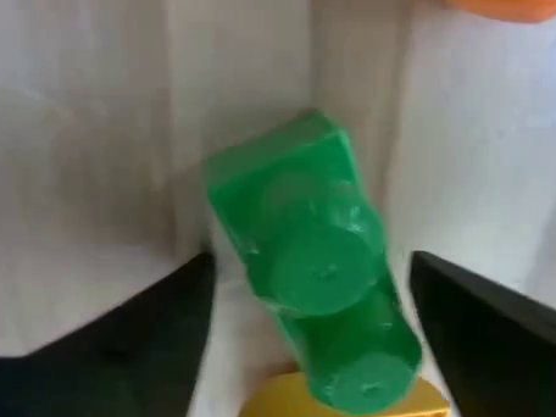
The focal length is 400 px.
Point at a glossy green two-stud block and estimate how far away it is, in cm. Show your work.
Position in the image: (310, 271)
Endpoints: (258, 299), (386, 244)
Apparent span = sqrt((386 - 258)^2 + (299 - 244)^2) = 139 px
True span: about 2.4 cm
Depth = focal length * true span / apparent span = 400 * 2.4 / 139 = 6.9 cm
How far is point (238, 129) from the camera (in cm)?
9.1
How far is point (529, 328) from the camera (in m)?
0.064
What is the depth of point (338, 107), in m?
0.093
